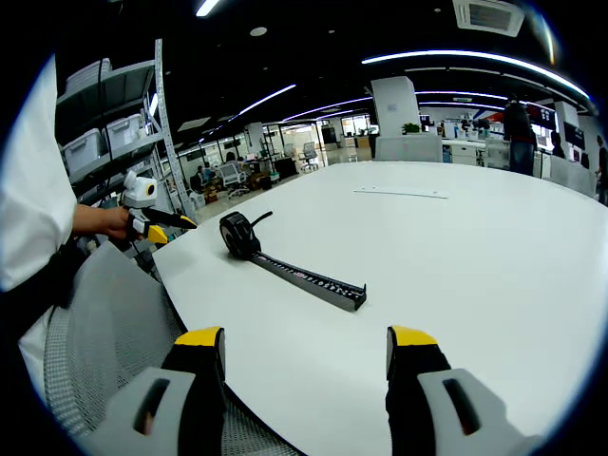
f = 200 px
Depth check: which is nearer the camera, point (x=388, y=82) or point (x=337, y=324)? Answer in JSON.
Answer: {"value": "point (x=337, y=324)"}
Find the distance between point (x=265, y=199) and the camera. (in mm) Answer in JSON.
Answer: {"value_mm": 766}
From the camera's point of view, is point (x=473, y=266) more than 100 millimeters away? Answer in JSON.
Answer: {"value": true}
